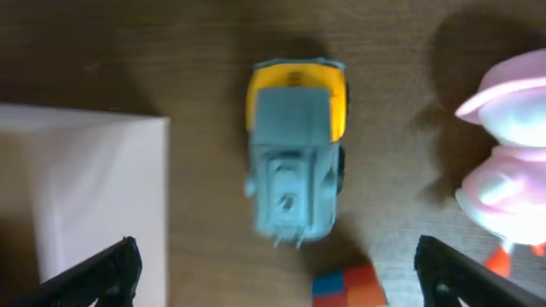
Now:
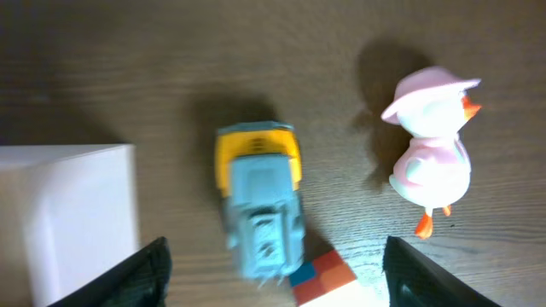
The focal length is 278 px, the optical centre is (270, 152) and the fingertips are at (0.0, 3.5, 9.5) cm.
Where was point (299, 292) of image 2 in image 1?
[319, 304]
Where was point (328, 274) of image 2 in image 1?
[358, 291]
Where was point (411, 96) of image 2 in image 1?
[502, 89]
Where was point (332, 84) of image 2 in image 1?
[395, 68]
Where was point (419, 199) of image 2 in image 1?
[495, 226]
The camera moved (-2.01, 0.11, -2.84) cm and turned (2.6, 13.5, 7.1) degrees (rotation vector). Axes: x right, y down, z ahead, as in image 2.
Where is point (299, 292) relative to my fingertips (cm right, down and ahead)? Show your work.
In image 1: (319, 304)
Lens distortion: small
Corrected for the turn = (319, 304) rotated by (-2.6, -13.5, -7.1) degrees = (273, 314)
Shift in x = 273 - 299 = -26 px
Pixels from centre = 273 - 270 = 3 px
Depth = (focal length × move right - pixels from centre × move ahead) / shift = (278 × (-2.01) - 3 × (-2.84)) / (-26) = (-558.78 - (-8.52)) / (-26) = -550.26 / (-26) = 21.2 cm
Right of the camera = (x - centre x) × depth / focal length = (299 - 270) × 21.2 / 278 = 2.2 cm
Down from the camera = (y - centre y) × depth / focal length = (292 - 152) × 21.2 / 278 = 10.7 cm
Offset = (right, down, depth) - fingertips = (2.2, 10.7, 21.2) - (0.0, 3.5, 9.5) = (2.2, 7.2, 11.7) cm
If I closed now, would that point be between the fingertips? no
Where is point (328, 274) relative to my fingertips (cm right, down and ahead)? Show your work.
In image 1: (358, 291)
Lens distortion: small
Corrected for the turn = (358, 291) rotated by (-2.6, -13.5, -7.1) degrees = (308, 292)
Shift in x = 308 - 328 = -20 px
Pixels from centre = 308 - 270 = 38 px
Depth = (focal length × move right - pixels from centre × move ahead) / shift = (278 × (-2.01) - 38 × (-2.84)) / (-20) = (-558.78 - (-107.92)) / (-20) = -450.86 / (-20) = 22.5 cm
Right of the camera = (x - centre x) × depth / focal length = (328 - 270) × 22.5 / 278 = 4.7 cm
Down from the camera = (y - centre y) × depth / focal length = (274 - 152) × 22.5 / 278 = 9.9 cm
Offset = (right, down, depth) - fingertips = (4.7, 9.9, 22.5) - (0.0, 3.5, 9.5) = (4.7, 6.4, 13.0) cm
If I closed now, would that point be between the fingertips? no
